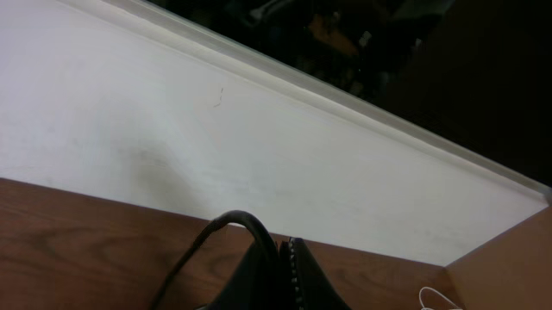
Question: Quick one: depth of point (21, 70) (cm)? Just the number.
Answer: 36.9

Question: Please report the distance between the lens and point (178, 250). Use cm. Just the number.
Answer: 54.8

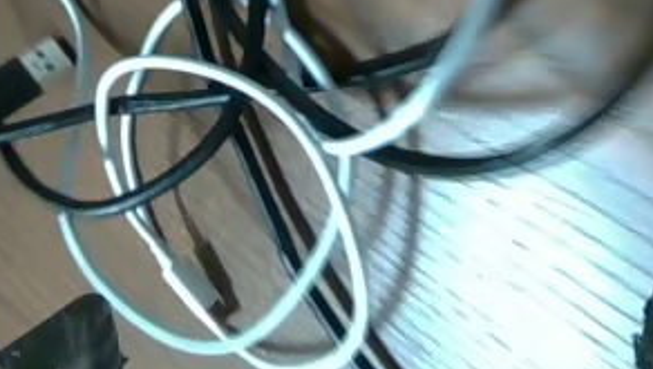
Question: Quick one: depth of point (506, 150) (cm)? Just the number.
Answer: 15.6

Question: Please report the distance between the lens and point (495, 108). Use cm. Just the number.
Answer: 15.4

